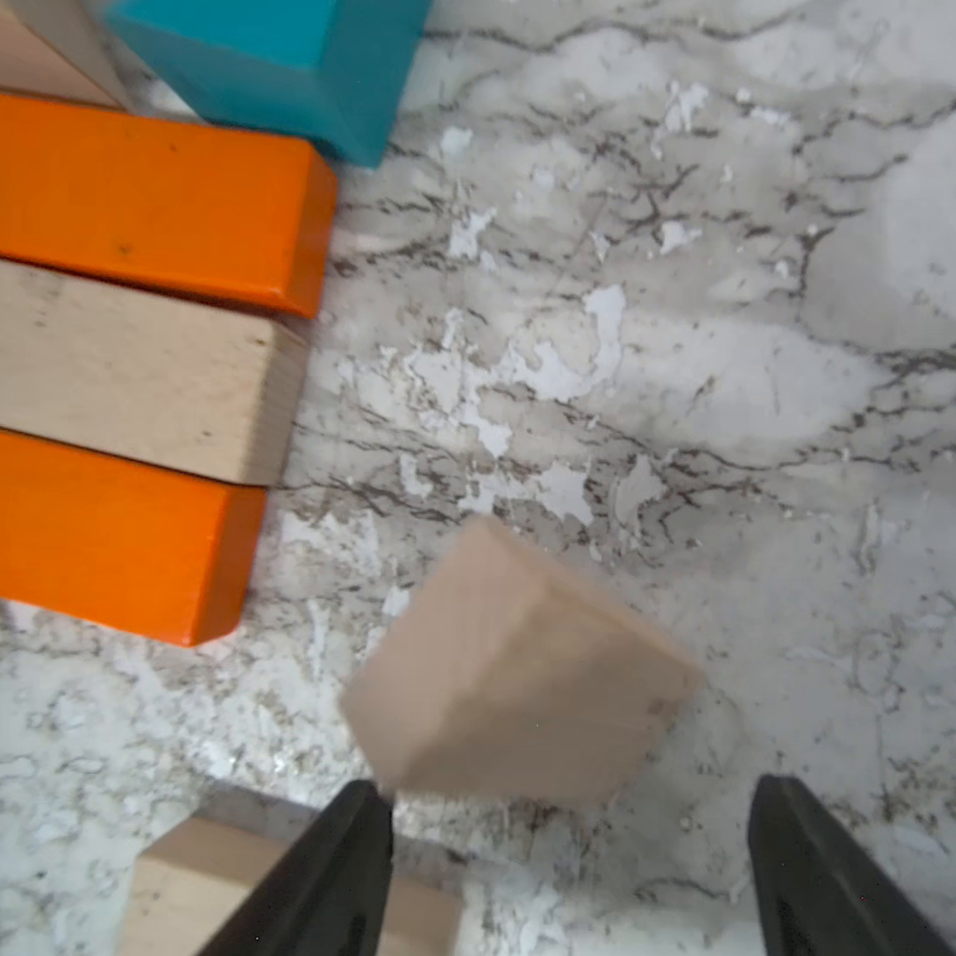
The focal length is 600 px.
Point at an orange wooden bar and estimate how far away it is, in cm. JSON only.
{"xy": [110, 540], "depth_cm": 10.7}
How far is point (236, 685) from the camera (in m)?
0.12
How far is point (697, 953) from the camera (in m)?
0.11
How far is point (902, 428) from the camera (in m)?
0.12
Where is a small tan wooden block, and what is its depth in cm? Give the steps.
Position in the image: (68, 359)
Edges: (44, 437), (81, 278)
Apparent size = sqrt((81 - 44)^2 + (437 - 278)^2) = 163 px
Physical size ≈ 2.8 cm
Depth = focal length * physical size / apparent size = 600 * 2.8 / 163 = 10.3 cm
